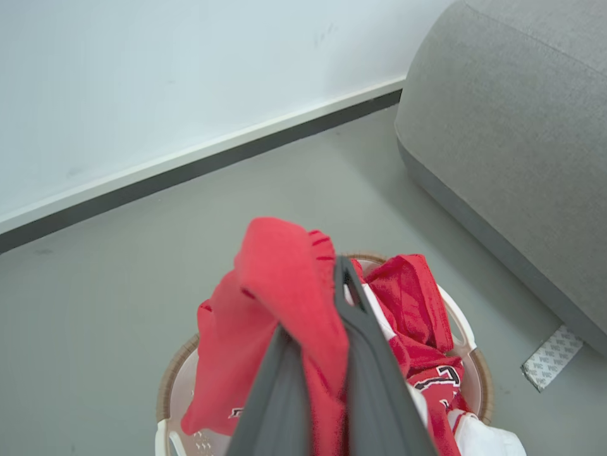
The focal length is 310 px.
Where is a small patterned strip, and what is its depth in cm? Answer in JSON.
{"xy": [551, 357], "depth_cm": 46.2}
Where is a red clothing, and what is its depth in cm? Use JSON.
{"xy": [276, 273], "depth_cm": 8.0}
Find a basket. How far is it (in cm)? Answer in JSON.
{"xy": [465, 332], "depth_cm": 31.3}
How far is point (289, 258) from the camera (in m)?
0.084
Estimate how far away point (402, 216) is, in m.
0.604
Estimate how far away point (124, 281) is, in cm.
50.6
